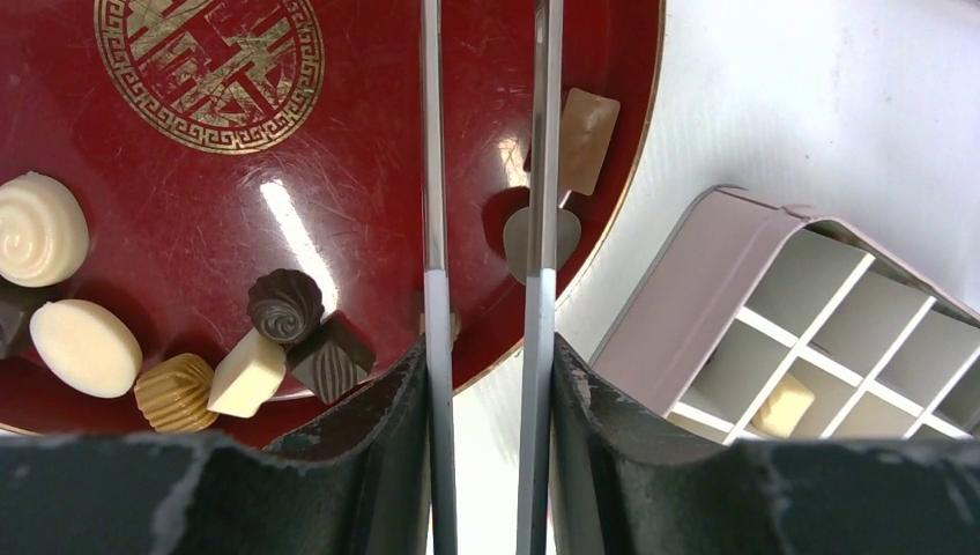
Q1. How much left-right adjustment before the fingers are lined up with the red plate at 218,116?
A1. left: 3.8 inches

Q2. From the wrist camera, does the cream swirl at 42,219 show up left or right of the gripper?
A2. left

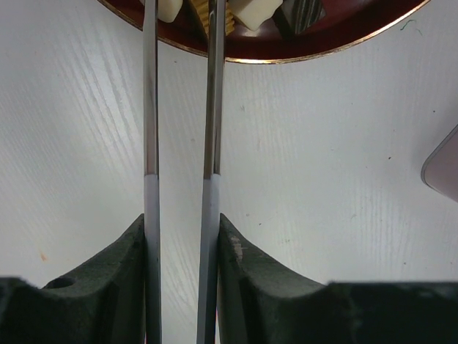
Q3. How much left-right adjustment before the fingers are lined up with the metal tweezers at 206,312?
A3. right: 0.3 inches

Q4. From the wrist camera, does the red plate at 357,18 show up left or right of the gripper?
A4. right

